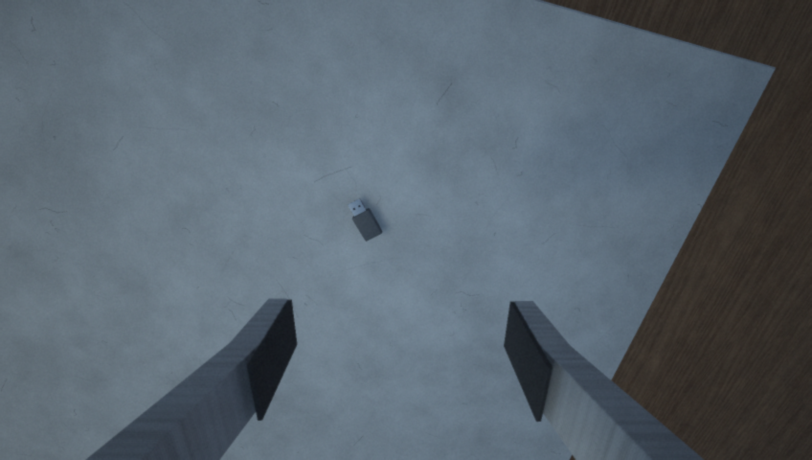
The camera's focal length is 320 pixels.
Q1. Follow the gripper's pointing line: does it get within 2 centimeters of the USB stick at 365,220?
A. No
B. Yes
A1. A. No

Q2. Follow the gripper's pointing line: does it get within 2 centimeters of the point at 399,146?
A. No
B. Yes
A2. A. No

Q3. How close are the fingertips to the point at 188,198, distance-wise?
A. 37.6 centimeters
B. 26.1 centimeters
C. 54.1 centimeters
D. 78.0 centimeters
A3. B. 26.1 centimeters

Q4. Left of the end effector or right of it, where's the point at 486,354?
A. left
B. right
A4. B. right

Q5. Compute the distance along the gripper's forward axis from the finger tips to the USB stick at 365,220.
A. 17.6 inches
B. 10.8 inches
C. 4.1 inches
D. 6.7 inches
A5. D. 6.7 inches

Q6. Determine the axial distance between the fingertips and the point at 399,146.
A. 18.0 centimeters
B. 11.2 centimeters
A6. A. 18.0 centimeters

